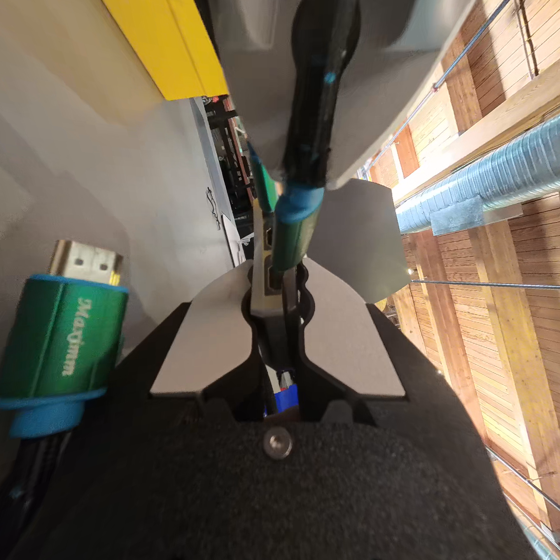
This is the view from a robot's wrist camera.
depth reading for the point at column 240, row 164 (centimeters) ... 225.9
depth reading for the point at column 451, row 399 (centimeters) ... 6.1
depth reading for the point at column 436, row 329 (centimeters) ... 402.7
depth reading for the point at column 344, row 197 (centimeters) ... 51.9
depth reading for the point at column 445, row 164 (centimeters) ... 269.3
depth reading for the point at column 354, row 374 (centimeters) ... 6.7
